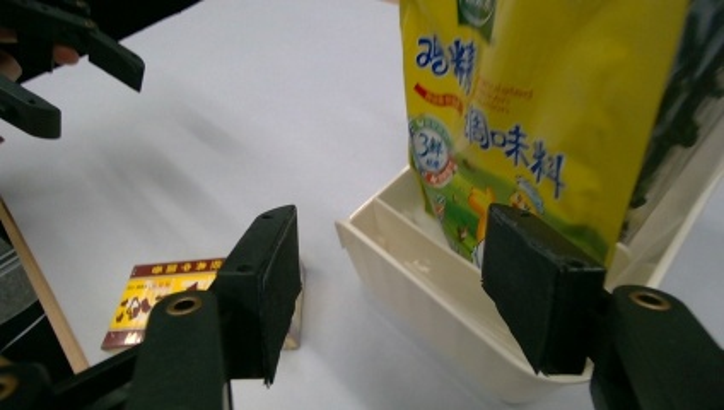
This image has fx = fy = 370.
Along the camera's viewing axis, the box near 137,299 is 246 millimetres out.
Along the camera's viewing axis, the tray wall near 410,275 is 159 millimetres out.
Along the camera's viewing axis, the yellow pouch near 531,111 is 124 millimetres out.
